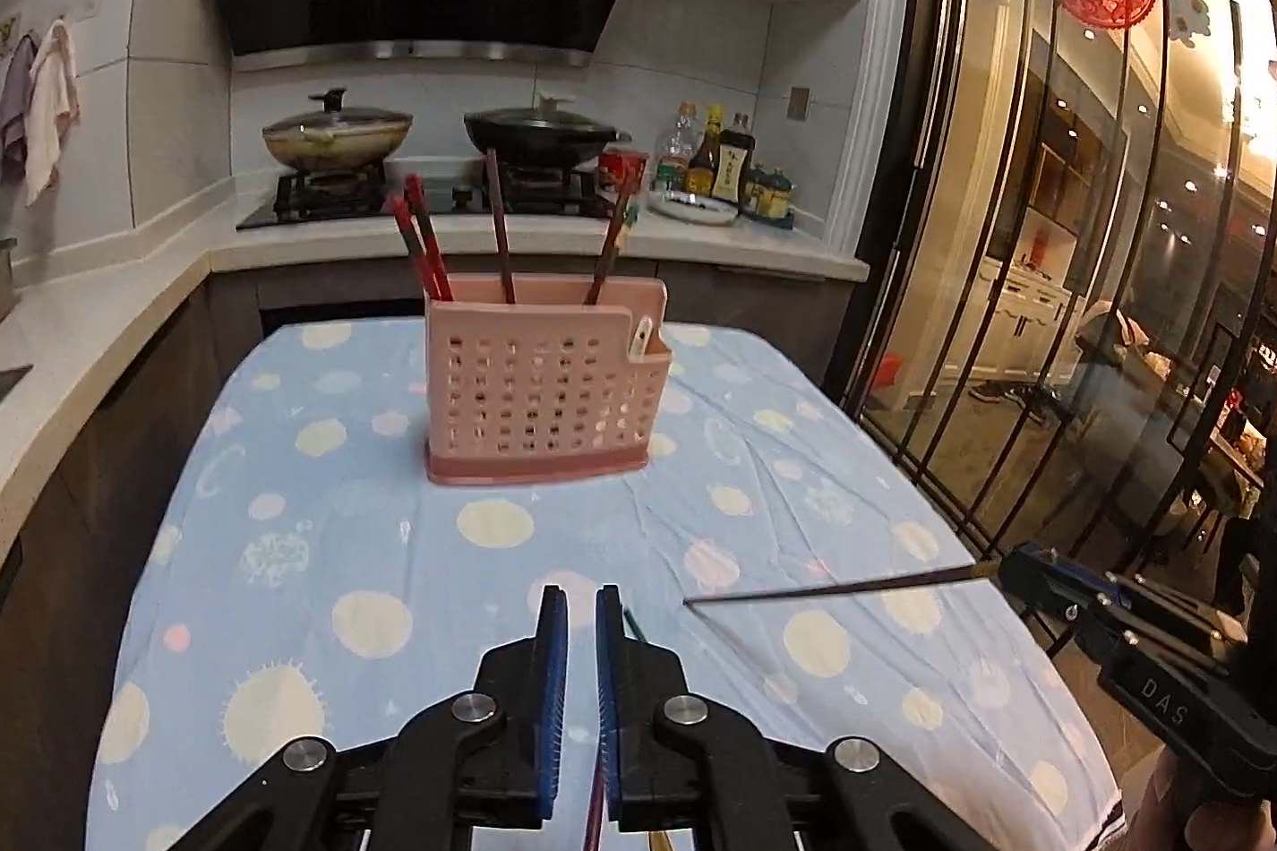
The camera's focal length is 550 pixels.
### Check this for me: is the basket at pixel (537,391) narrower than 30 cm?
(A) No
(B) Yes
B

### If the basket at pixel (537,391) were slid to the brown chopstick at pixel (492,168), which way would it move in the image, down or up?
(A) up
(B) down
A

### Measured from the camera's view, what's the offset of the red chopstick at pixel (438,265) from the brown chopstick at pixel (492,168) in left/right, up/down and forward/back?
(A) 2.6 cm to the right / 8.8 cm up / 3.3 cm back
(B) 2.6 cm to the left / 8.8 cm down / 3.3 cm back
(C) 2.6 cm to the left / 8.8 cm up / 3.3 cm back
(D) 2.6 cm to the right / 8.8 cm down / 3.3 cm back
B

